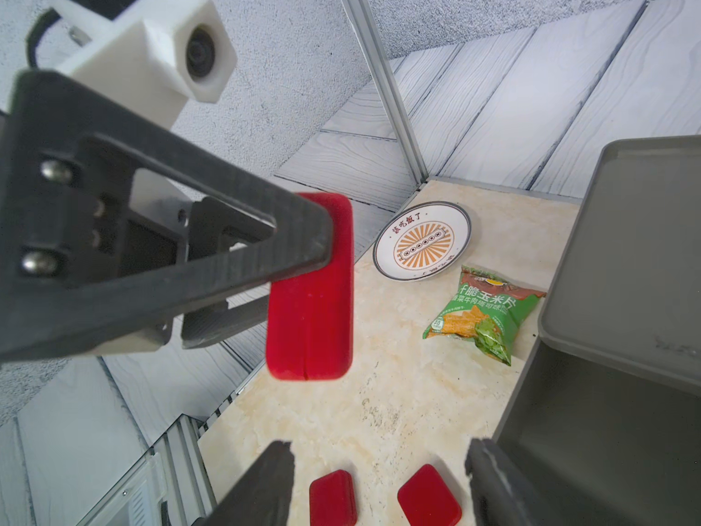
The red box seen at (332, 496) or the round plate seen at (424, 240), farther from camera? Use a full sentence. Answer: When the red box seen at (332, 496) and the round plate seen at (424, 240) are compared by camera distance, the farther is the round plate.
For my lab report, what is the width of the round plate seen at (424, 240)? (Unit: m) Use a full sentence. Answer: The estimated width of the round plate seen at (424, 240) is 0.199 m.
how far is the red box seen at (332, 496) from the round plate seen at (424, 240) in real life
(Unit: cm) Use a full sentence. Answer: The actual distance between the round plate seen at (424, 240) and the red box seen at (332, 496) is close to 41.1 cm.
